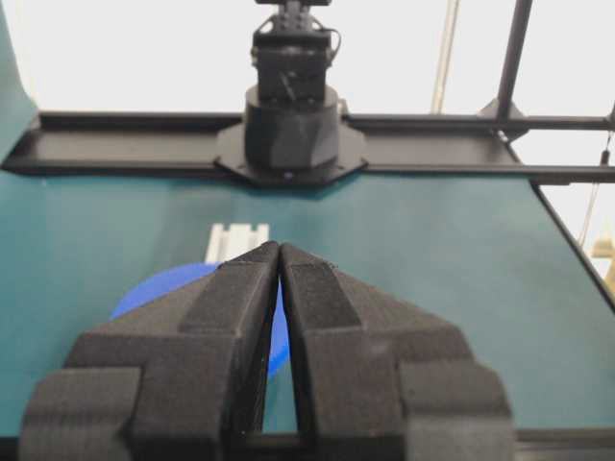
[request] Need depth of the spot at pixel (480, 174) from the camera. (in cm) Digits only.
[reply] 89.2
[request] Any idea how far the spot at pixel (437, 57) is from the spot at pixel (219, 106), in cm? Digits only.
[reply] 42.3
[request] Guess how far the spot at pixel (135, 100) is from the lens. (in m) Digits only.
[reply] 1.152
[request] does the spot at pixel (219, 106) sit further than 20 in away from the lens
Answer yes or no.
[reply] yes
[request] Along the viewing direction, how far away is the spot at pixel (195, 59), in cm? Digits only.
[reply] 111.7
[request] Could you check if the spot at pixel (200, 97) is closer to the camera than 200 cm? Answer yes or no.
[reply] yes
